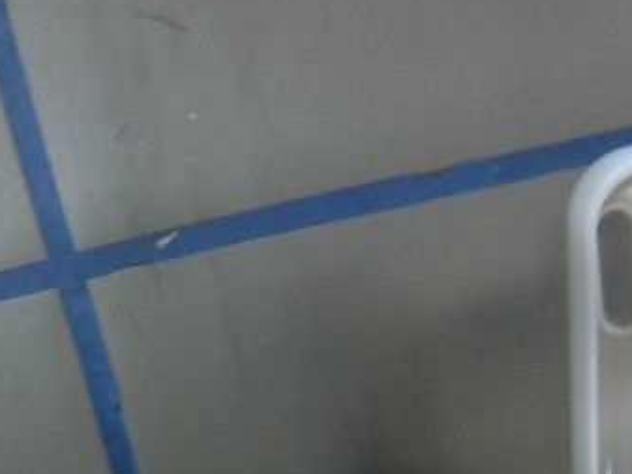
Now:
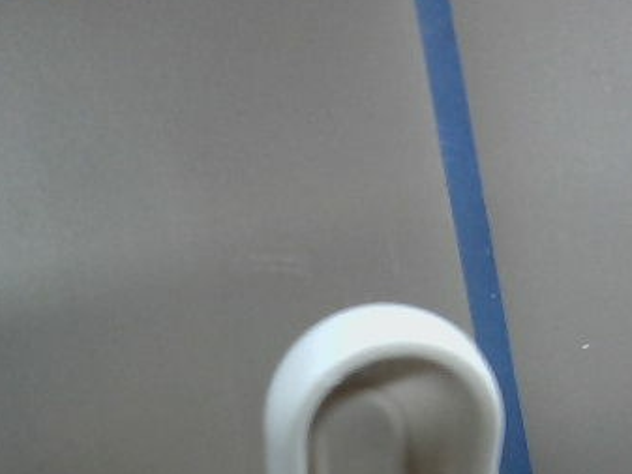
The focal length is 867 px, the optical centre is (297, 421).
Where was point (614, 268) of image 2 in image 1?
out of view
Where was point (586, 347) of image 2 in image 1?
out of view
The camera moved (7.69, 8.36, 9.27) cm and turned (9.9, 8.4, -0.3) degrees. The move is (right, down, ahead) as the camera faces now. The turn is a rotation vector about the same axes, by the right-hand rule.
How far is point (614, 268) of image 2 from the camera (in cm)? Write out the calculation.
Match in image 1: out of view, so can't triangulate
Depth by eye ≈ 24.1 cm
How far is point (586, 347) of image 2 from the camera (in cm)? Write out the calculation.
Match in image 1: out of view, so can't triangulate
Depth by eye ≈ 24.0 cm
